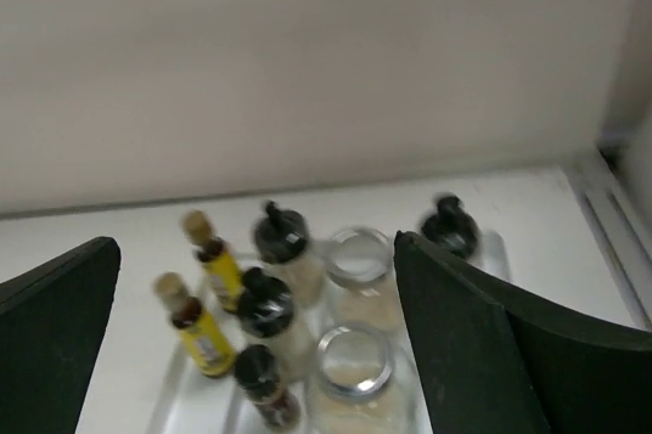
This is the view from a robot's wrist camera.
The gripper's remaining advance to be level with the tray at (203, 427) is 40 millimeters.
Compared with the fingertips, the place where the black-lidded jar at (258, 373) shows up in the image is lower.
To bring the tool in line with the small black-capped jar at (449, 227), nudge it right.
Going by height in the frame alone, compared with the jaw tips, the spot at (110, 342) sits lower.
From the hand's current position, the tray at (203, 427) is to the left.
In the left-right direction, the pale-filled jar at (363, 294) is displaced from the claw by 92 millimeters right.
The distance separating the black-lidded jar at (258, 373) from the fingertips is 290 millimeters.
